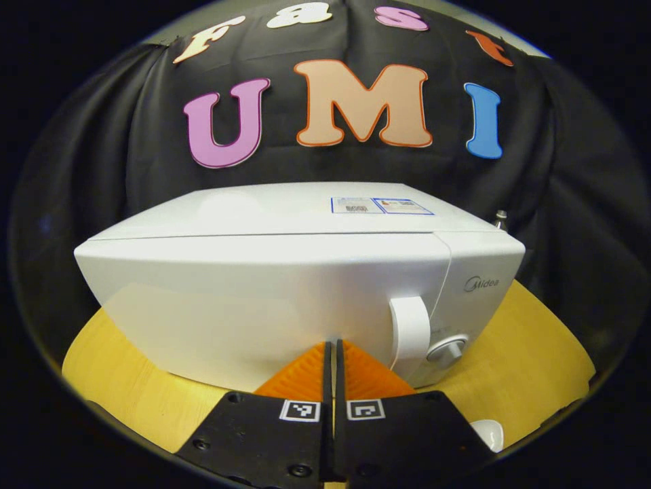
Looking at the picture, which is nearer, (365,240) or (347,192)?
(365,240)

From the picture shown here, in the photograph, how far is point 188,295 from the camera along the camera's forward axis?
0.12m

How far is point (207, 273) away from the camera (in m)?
0.11

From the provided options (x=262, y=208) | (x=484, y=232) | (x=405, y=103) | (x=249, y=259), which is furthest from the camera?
(x=405, y=103)

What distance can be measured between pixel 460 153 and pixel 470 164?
0.167ft

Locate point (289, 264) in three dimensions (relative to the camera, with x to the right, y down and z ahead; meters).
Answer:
(-0.018, 0.011, 0.105)

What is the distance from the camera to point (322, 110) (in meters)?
0.47

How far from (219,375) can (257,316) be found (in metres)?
0.14

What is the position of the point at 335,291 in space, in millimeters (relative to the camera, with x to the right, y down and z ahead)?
(5, 28, 113)

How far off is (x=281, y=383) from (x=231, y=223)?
0.12 metres

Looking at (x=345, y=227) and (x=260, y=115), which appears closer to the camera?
(x=345, y=227)

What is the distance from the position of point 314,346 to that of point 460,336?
0.407ft

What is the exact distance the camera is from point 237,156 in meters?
0.53

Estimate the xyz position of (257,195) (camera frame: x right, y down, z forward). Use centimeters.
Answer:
(-8.4, -6.8, 25.1)

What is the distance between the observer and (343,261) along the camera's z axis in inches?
4.16

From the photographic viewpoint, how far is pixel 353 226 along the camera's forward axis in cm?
13.6

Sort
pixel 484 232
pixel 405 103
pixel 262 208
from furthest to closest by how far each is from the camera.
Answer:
pixel 405 103
pixel 262 208
pixel 484 232

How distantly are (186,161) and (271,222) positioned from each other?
0.61 meters

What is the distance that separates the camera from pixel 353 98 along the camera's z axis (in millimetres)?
444

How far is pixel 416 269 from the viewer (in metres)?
0.11

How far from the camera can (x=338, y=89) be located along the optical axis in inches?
17.11

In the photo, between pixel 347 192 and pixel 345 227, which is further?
pixel 347 192

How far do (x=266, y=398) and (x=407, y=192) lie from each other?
286mm
